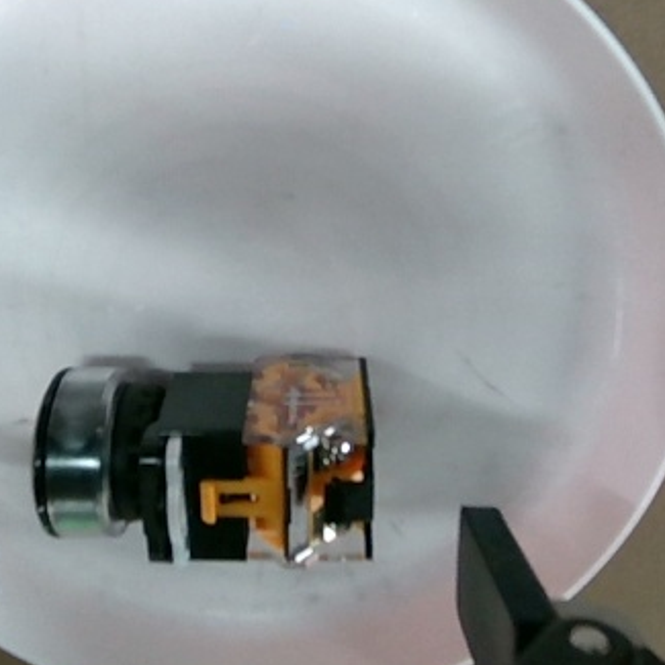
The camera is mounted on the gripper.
The forward offset of the plate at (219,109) from the gripper's fingertips along the tool axis is 7 mm.
Lining my fingers up with the plate takes a sideways move of 2 mm to the left.
On the wrist cam picture, the plate is away from where the fingers aim, vertically, by 85 mm up.
